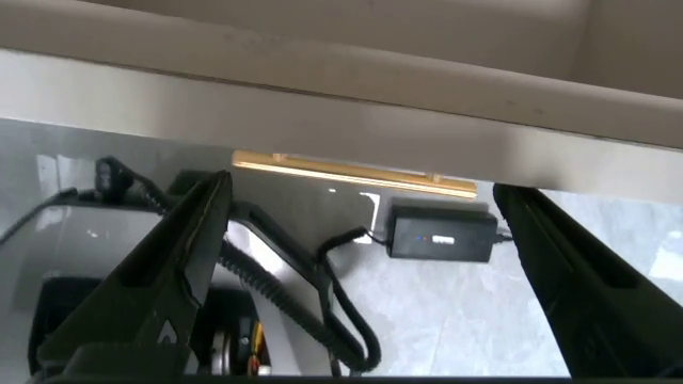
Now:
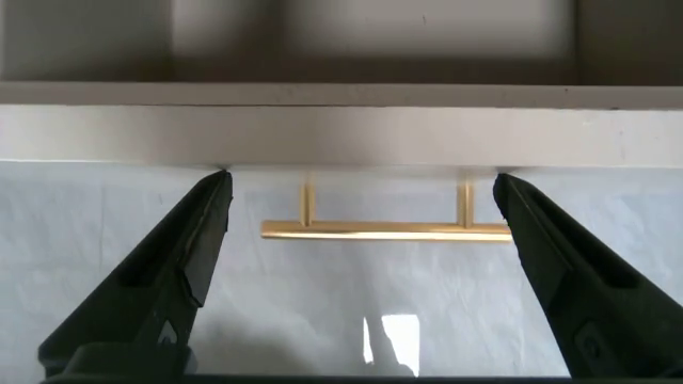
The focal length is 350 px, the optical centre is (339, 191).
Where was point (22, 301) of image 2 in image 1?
out of view
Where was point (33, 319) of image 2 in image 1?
out of view
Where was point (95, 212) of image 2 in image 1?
out of view
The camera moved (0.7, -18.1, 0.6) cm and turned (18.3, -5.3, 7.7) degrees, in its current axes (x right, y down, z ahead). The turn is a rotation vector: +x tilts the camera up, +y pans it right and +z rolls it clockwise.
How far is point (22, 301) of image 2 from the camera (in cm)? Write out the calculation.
Match in image 1: out of view, so can't triangulate
Depth ≈ 70.8 cm
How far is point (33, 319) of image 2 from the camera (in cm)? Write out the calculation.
Match in image 1: out of view, so can't triangulate
Depth ≈ 70.5 cm
